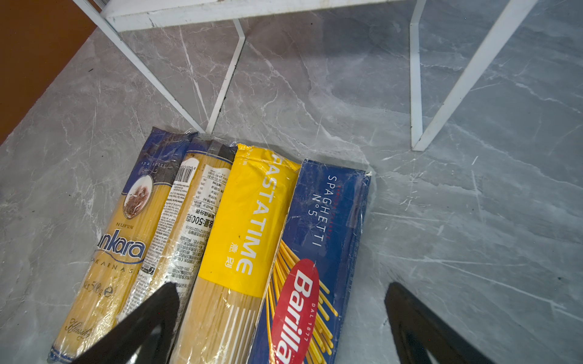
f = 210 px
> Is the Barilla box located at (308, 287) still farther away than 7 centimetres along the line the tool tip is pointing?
no
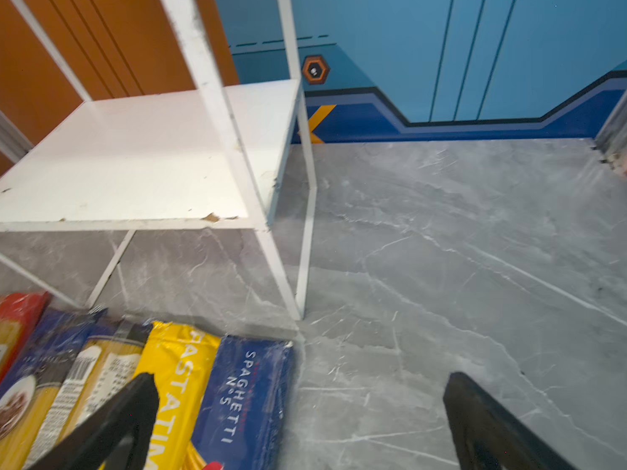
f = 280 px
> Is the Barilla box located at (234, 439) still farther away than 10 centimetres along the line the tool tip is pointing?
no
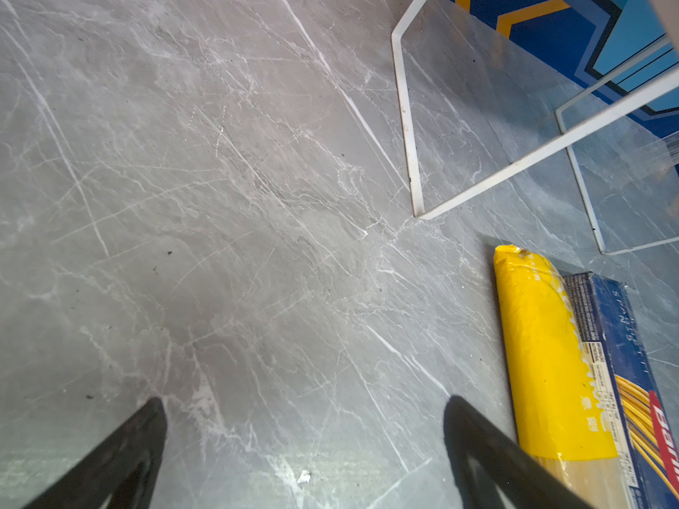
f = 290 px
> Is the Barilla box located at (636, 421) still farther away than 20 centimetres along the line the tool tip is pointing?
no
